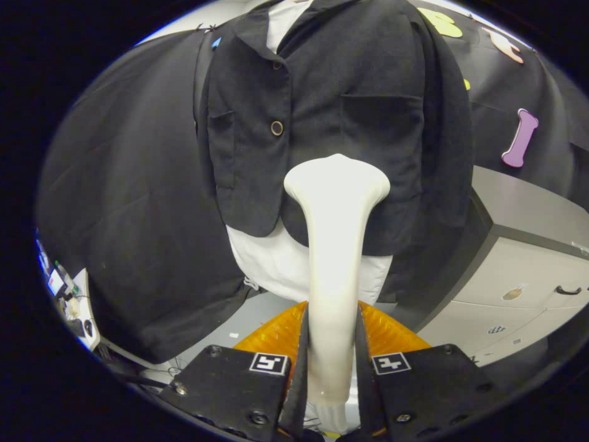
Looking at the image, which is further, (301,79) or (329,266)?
(301,79)

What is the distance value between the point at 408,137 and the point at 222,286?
1371mm

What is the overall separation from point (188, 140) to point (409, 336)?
106.4cm

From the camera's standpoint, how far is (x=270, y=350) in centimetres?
7.7

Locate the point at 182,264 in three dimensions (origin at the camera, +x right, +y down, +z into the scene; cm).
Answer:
(-64.2, 26.5, 96.8)

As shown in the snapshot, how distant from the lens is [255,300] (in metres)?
1.352

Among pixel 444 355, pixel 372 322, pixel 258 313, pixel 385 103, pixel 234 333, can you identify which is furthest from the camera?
pixel 258 313

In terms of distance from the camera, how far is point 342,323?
104mm

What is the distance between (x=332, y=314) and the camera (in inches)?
4.22

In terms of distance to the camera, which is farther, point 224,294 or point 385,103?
point 224,294

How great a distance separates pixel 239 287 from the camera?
136.5 cm

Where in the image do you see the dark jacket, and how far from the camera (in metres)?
(329,114), 0.206 metres

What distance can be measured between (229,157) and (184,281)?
1023 mm

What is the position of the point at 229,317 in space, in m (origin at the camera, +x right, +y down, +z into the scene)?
(-0.485, 0.742, 1.183)

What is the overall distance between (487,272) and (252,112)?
42.7cm

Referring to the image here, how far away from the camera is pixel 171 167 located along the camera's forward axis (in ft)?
2.545

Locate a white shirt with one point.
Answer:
(280, 264)

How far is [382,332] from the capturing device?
85 mm

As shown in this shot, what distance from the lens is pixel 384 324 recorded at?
93mm

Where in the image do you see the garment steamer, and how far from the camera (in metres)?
[334,245], 0.128 metres
